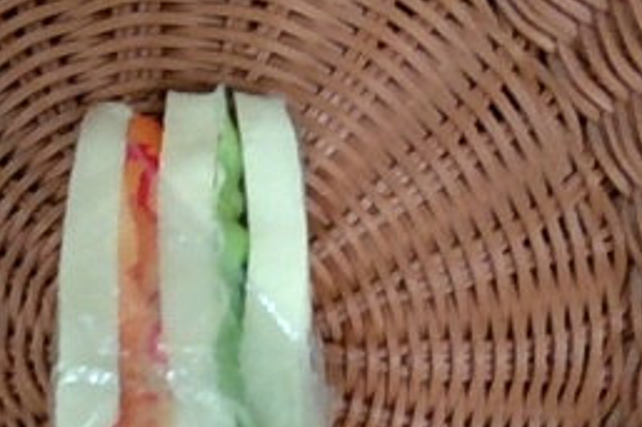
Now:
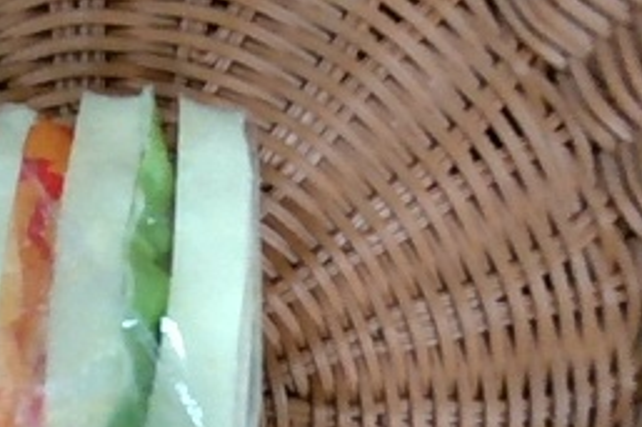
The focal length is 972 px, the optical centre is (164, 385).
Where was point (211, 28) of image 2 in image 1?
[252, 25]
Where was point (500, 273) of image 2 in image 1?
[504, 229]
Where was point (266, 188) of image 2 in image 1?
[304, 161]
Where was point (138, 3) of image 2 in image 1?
[189, 6]
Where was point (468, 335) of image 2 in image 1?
[478, 283]
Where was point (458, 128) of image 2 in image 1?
[465, 105]
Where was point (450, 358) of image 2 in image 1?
[463, 303]
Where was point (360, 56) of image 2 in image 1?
[380, 45]
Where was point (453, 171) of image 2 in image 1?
[462, 141]
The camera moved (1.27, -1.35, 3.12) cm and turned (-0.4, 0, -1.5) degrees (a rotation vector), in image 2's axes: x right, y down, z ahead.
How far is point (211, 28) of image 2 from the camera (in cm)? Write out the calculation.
Match in image 1: (252, 25)
Lens distortion: small
Corrected for the turn = (252, 25) rotated by (0.4, 0, 1.5) degrees = (262, 20)
Disparity in x = 262 - 211 = 51 px
Pixels from centre = 262 - 164 = 98 px
Depth = (focal length * move right - pixels from centre * move ahead) / disparity = (972 * 1.27 - 98 * 3.12) / 51 = (1234.44 - 305.76) / 51 = 928.68 / 51 = 18.2 cm
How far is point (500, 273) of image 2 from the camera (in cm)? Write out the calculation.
Match in image 1: (504, 229)
Lens distortion: small
Corrected for the turn = (504, 229) rotated by (0.4, 0, 1.5) degrees = (508, 231)
Disparity in y = 231 - 273 = -42 px
Pixels from centre = 231 - 385 = -154 px
Depth = (focal length * move down - pixels from centre * move ahead) / disparity = (972 * (-1.35) - (-154) * 3.12) / (-42) = (-1312.2 - (-480.48)) / (-42) = -831.72 / (-42) = 19.8 cm
